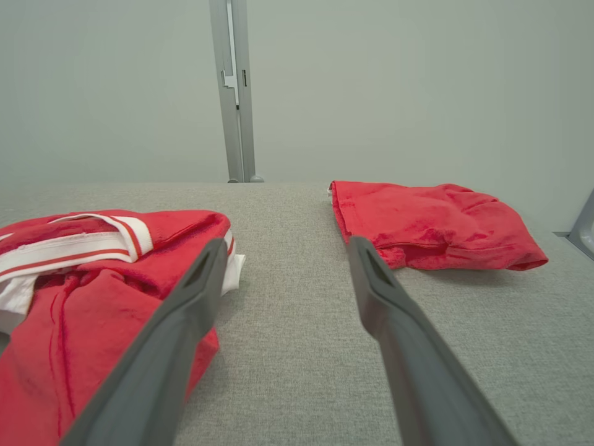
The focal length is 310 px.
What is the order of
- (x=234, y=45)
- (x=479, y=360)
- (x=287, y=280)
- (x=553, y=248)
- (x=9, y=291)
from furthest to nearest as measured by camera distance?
(x=234, y=45), (x=553, y=248), (x=287, y=280), (x=479, y=360), (x=9, y=291)

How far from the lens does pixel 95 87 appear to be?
0.594m

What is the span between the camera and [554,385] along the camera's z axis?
0.207m

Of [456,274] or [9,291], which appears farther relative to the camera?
[456,274]

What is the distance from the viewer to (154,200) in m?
0.389

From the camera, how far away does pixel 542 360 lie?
22.2 centimetres

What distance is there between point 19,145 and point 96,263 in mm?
712

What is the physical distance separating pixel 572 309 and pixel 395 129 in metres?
0.489

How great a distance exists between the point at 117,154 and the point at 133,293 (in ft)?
2.012

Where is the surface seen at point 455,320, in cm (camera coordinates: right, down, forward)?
(12.4, 7.7, 24.6)

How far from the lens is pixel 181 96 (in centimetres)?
61.6

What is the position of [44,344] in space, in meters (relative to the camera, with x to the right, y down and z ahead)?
(-0.146, 0.070, 0.162)

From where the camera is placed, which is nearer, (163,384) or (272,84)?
(163,384)

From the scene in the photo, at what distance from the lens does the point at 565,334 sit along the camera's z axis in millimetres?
243

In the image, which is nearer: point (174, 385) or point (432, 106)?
point (174, 385)

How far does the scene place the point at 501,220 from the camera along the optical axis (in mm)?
286

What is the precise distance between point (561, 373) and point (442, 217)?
14.0cm

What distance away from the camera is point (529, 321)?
25.2cm

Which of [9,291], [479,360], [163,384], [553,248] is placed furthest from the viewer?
[553,248]

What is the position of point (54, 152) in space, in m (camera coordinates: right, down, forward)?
(-0.568, -0.166, 0.661)

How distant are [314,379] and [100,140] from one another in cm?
70.4

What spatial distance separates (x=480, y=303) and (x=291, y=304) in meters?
0.158

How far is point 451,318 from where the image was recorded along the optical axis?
0.247 meters
